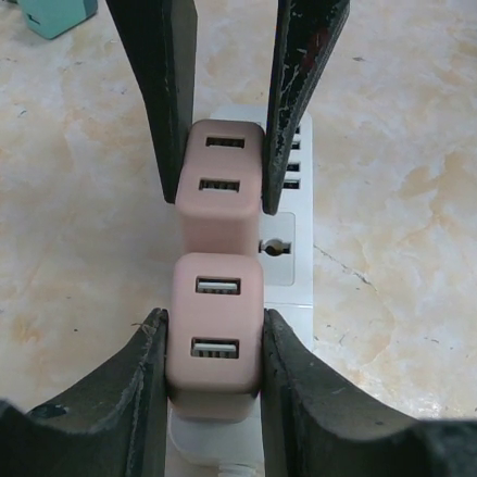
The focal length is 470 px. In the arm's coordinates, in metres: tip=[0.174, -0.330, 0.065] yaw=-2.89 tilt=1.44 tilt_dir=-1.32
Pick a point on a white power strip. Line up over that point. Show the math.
White power strip: pixel (213, 442)
Going straight down, the gripper lands at: (216, 321)
Gap right in the image ~ -0.002 m
Gap up in the image ~ -0.032 m
Image right, in the arm's axes = (cos(yaw), sin(yaw)) = (cos(-2.89), sin(-2.89)) = (-0.969, -0.249)
Image up, in the arm's axes = (-sin(yaw), cos(yaw)) = (0.249, -0.969)
Move = gap right * image right + gap up * image up = -0.002 * (-0.969, -0.249) + (-0.032) * (0.249, -0.969) = (-0.006, 0.032) m
Target = tip + move = (0.174, -0.330) + (-0.006, 0.032) = (0.168, -0.298) m
Distance to move = sqrt((-0.006)**2 + 0.032**2) = 0.033 m
Lined up to begin with (within 0.02 m)? 0.033 >= 0.02, so no
